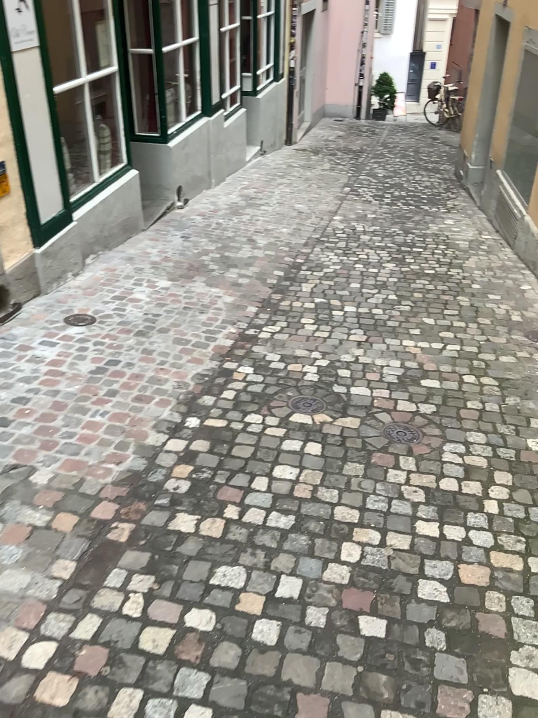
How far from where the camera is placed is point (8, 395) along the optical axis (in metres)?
3.06

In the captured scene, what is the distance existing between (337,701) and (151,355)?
222 cm

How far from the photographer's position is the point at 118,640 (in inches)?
74.6

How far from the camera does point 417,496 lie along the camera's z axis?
8.39 ft

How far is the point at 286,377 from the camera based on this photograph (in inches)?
136

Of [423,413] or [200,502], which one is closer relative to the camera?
[200,502]

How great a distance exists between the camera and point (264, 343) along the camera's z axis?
151 inches

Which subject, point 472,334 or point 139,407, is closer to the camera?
point 139,407

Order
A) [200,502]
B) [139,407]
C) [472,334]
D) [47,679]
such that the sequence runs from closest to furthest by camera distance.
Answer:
[47,679], [200,502], [139,407], [472,334]

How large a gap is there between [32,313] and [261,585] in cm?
252

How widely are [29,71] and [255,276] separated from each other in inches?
79.6

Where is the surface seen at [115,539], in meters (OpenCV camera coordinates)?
(-0.54, 0.63, 2.28)

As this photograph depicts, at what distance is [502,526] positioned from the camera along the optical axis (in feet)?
7.90

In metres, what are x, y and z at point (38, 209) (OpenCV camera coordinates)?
(-1.40, -0.91, 3.93)

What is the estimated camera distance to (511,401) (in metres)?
3.26

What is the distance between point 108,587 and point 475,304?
3318 mm

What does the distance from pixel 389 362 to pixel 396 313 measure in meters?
0.79

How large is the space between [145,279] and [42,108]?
1.31 meters

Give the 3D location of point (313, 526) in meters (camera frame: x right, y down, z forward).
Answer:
(0.16, 0.61, 2.38)

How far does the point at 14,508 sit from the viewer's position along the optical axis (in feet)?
7.80

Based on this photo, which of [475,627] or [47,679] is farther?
[475,627]

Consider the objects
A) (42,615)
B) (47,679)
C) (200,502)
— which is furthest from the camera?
(200,502)

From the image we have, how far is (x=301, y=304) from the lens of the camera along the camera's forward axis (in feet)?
14.6
